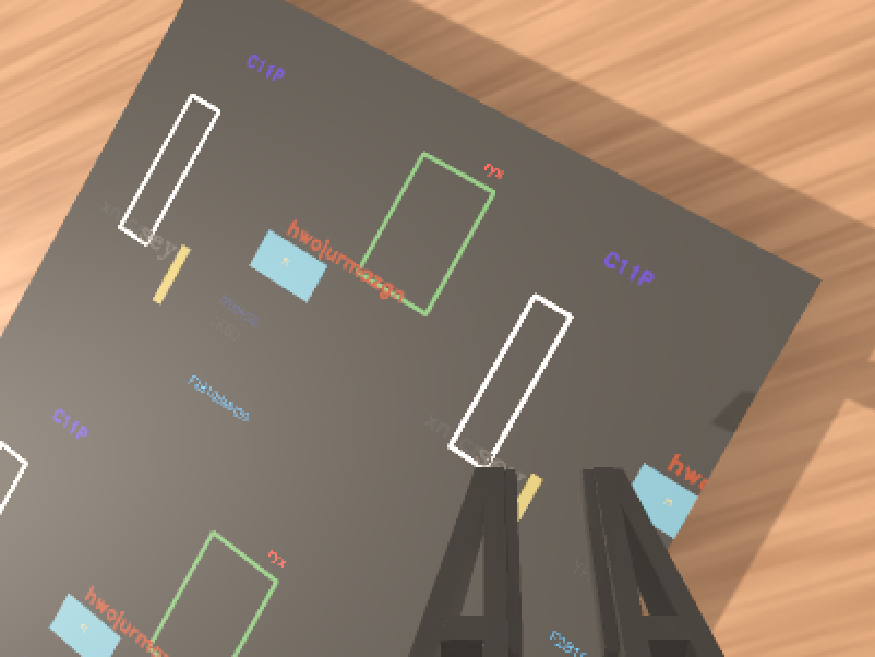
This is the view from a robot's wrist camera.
(1) Quick one: fingertip distance to the book?
Solution: approx. 5.9 cm
(2) My fingers vs the spot at pixel <409, 468>: how far apart, left to right?
Solution: left 2.5 cm
(3) The spot at pixel <409, 468>: how far in front of the fingers, along the direction the hand points?
Solution: approx. 2.4 cm
